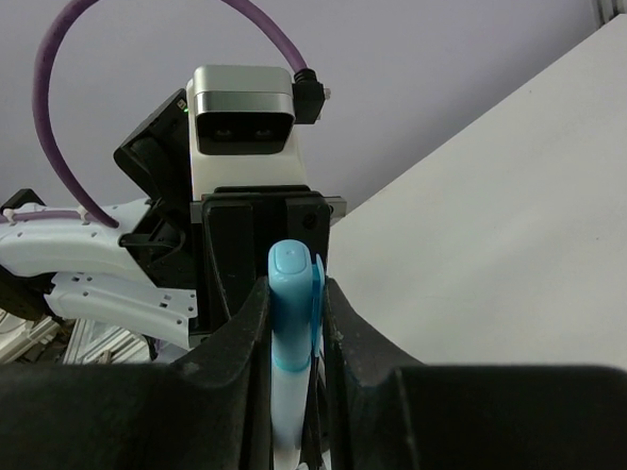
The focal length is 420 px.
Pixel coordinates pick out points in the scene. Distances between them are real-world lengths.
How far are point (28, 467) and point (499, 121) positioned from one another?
0.746 metres

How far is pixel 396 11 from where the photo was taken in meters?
0.649

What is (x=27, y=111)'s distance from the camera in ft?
1.907

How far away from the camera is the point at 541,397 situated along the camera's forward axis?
34 mm

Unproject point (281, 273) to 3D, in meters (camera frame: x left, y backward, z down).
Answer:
(0.010, -0.130, 0.012)

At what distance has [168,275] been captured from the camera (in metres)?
0.329

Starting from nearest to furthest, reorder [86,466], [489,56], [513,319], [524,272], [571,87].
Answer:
[86,466] < [513,319] < [524,272] < [571,87] < [489,56]

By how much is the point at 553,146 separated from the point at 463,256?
0.209 m

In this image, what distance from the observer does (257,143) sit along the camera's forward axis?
19.7 cm

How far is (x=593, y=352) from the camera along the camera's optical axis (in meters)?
0.375

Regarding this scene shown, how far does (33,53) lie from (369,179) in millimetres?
556

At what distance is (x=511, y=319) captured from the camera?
0.438m

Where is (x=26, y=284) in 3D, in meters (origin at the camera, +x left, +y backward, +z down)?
(0.297, -0.420, 0.051)

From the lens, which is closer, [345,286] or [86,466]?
[86,466]

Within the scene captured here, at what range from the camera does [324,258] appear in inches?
8.01

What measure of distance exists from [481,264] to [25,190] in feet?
1.719

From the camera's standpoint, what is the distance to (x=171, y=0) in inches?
22.20

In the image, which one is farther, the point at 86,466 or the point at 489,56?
the point at 489,56

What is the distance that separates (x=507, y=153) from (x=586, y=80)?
0.171m

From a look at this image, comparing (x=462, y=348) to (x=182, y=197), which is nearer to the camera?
(x=182, y=197)

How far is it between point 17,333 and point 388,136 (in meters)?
1.148

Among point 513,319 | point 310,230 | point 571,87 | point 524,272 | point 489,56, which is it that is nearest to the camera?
point 310,230

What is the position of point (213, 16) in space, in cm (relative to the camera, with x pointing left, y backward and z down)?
(14.3, -58.6, -31.3)
